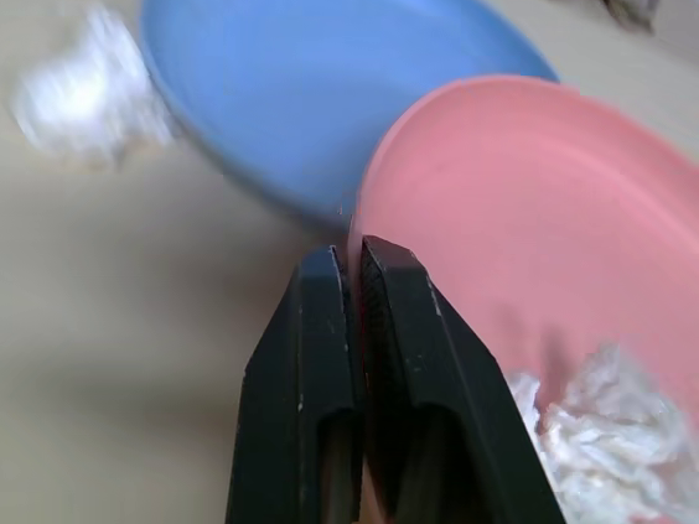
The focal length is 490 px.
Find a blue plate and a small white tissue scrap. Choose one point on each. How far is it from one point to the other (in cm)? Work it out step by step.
Blue plate: at (281, 8), depth ≈ 24.1 cm
Small white tissue scrap: at (86, 104), depth ≈ 16.6 cm
Gap across the image ≈ 9.3 cm
Depth gap = 24.1 - 16.6 = 7.5 cm
Distance = √(gap across the image² + depth gap²) = √(9.3² + 7.5²) = 11.9 cm
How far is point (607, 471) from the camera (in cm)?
11.2
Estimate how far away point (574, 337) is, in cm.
14.5
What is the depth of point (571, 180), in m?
0.184
